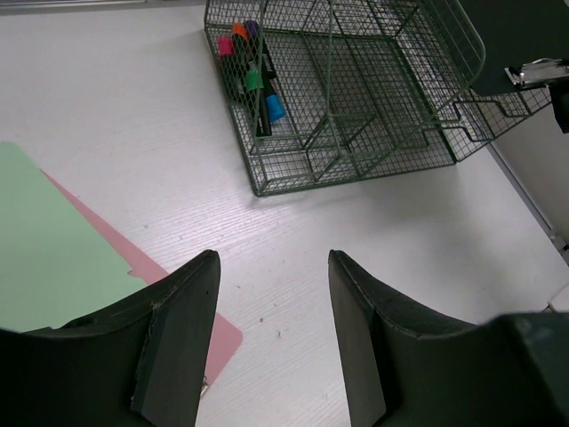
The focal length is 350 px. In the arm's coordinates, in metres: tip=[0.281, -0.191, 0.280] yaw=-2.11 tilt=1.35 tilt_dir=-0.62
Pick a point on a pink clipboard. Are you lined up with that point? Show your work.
Pink clipboard: at (226, 342)
Going straight down, the gripper lands at: (200, 334)
Error right in the picture ≈ 0.028 m
Error up in the picture ≈ -0.006 m
Picture right, in the arm's axes = (cos(yaw), sin(yaw)) = (cos(-2.11), sin(-2.11)) = (-0.513, -0.858)
Picture up, in the arm's axes = (-sin(yaw), cos(yaw)) = (0.858, -0.513)
Move = error right · picture right + error up · picture up = 0.028 · (-0.513, -0.858) + (-0.006) · (0.858, -0.513) = (-0.020, -0.021) m
New position = tip + move = (0.281, -0.191) + (-0.020, -0.021) = (0.261, -0.212) m
Distance to move = √((-0.020)² + (-0.021)²) = 0.029 m
Lined up (within 0.02 m)? 0.029 ≥ 0.02, so no
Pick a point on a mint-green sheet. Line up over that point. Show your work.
Mint-green sheet: at (62, 273)
Going straight down, the gripper lands at: (200, 334)
Error right in the picture ≈ -0.144 m
Error up in the picture ≈ 0.052 m
Picture right, in the arm's axes = (cos(yaw), sin(yaw)) = (cos(-2.11), sin(-2.11)) = (-0.513, -0.858)
Picture up, in the arm's axes = (-sin(yaw), cos(yaw)) = (0.858, -0.513)
Move = error right · picture right + error up · picture up = -0.144 · (-0.513, -0.858) + 0.052 · (0.858, -0.513) = (0.118, 0.097) m
New position = tip + move = (0.281, -0.191) + (0.118, 0.097) = (0.399, -0.094) m
Distance to move = √(0.118² + 0.097²) = 0.153 m
Lined up to begin with (within 0.02 m)? 0.153 ≥ 0.02, so no
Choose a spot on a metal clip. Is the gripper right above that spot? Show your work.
Metal clip: at (544, 71)
Going straight down, the gripper lands at: (200, 334)
Error right in the picture ≈ 0.325 m
Error up in the picture ≈ 0.267 m
Picture right, in the arm's axes = (cos(yaw), sin(yaw)) = (cos(-2.11), sin(-2.11)) = (-0.513, -0.858)
Picture up, in the arm's axes = (-sin(yaw), cos(yaw)) = (0.858, -0.513)
Move = error right · picture right + error up · picture up = 0.325 · (-0.513, -0.858) + 0.267 · (0.858, -0.513) = (0.062, -0.416) m
New position = tip + move = (0.281, -0.191) + (0.062, -0.416) = (0.343, -0.607) m
Distance to move = √(0.062² + (-0.416)²) = 0.421 m
Lined up (within 0.02 m)? 0.421 ≥ 0.02, so no
